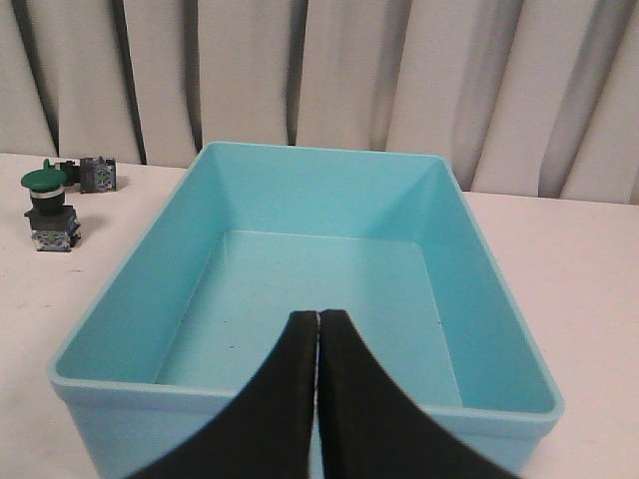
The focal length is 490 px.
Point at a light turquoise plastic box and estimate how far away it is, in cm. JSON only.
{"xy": [270, 232], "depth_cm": 52.8}
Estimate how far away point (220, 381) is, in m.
0.346
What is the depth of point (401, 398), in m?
0.076
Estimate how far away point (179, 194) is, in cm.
39.4
